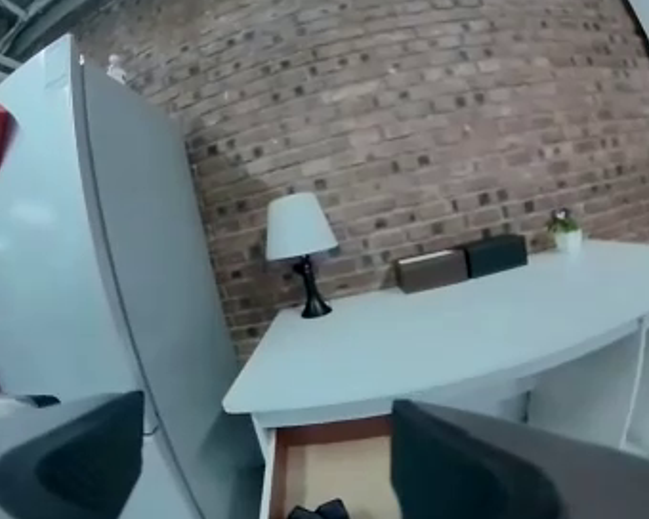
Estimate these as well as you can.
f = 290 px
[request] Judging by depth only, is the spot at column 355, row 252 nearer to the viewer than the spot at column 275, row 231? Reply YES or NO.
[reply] NO.
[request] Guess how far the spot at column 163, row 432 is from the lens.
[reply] Approx. 465 millimeters.
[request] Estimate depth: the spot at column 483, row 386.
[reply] Approx. 437 millimeters.
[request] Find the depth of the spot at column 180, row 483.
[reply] Approx. 464 millimeters.
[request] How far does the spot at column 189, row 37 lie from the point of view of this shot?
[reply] Approx. 908 millimeters.
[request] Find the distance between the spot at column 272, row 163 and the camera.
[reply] Approx. 966 millimeters.
